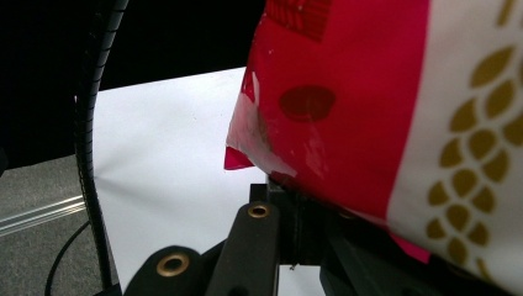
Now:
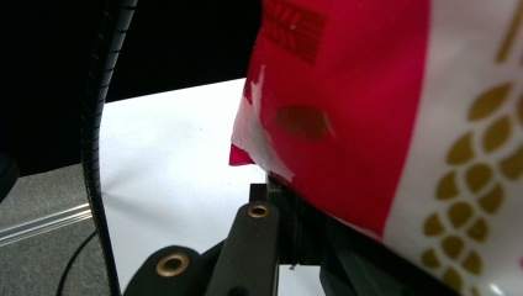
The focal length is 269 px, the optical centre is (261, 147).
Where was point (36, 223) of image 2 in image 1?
[22, 217]
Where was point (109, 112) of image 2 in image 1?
[101, 101]
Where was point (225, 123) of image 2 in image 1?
[219, 113]
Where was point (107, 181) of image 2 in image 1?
[101, 165]
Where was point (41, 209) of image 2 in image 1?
[27, 202]
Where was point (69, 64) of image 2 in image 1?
[56, 54]
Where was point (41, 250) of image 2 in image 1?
[28, 245]
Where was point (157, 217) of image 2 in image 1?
[152, 203]
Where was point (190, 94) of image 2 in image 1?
[183, 83]
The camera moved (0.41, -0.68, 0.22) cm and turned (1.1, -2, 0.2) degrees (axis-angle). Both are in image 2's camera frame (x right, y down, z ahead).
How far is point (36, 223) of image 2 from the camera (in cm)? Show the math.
Match in image 1: (22, 217)
Lens distortion: small
With the camera's turn undone = (22, 217) rotated by (-1.1, 2, -0.2) degrees = (37, 221)
Disparity in y = 221 - 223 = -2 px, too small to triangulate
Depth by eye ≈ 101.8 cm
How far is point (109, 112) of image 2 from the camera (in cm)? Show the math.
Match in image 1: (101, 101)
Lens distortion: small
With the camera's turn undone = (101, 101) rotated by (-1.1, 2, -0.2) degrees = (114, 108)
Disparity in x = 114 - 109 = 5 px, too small to triangulate
Depth by eye ≈ 34.4 cm
